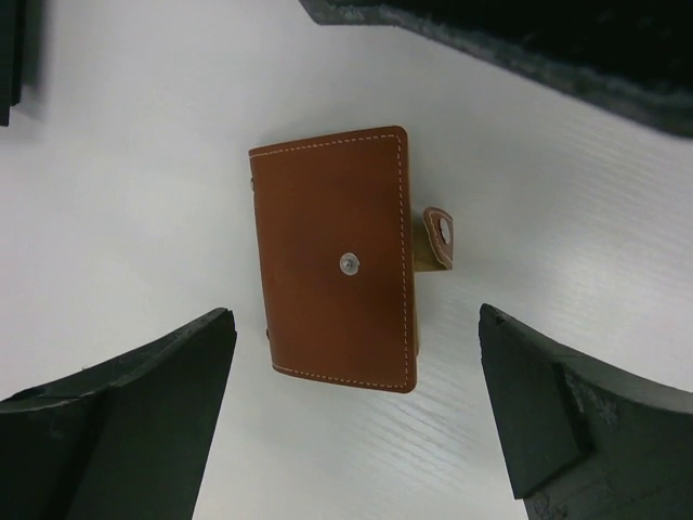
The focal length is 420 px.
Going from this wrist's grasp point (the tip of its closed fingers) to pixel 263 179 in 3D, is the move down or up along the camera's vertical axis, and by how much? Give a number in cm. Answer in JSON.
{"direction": "up", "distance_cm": 5.5}

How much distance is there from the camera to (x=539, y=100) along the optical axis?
166mm

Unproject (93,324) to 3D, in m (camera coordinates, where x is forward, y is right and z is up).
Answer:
(0.251, -0.155, -0.038)

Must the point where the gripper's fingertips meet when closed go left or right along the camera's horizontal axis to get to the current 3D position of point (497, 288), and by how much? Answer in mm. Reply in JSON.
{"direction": "right", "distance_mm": 62}

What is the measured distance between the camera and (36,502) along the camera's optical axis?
6.2 centimetres

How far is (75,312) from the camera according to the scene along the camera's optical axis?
0.254 m

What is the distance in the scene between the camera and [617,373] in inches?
3.41

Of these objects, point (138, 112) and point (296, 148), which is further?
point (138, 112)

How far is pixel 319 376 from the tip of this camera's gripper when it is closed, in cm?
4.6

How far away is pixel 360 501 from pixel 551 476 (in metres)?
0.155

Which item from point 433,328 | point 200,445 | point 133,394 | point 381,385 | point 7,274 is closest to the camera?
point 133,394

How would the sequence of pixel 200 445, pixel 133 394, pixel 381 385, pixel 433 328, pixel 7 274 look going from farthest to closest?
1. pixel 7 274
2. pixel 433 328
3. pixel 381 385
4. pixel 200 445
5. pixel 133 394

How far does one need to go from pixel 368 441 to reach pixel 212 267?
12.0cm

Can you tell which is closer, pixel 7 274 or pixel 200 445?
pixel 200 445

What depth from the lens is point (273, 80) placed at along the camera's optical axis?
19.6 centimetres

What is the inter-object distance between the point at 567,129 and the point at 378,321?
10.6cm

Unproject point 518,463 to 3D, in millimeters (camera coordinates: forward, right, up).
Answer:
(111, 44, -54)

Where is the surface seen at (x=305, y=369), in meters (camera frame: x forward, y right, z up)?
(0.185, -0.020, -0.048)

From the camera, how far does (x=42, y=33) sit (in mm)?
228

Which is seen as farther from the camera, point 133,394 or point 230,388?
point 230,388

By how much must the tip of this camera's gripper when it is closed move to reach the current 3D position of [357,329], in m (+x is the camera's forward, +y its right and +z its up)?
(0.020, 0.001, -0.008)

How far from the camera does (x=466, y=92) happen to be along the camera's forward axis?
0.569 feet

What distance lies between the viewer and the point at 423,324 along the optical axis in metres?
0.194

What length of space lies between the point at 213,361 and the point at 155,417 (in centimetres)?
3.6

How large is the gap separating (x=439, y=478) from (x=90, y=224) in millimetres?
233

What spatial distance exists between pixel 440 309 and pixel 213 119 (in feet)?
0.467

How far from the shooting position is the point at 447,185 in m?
0.181
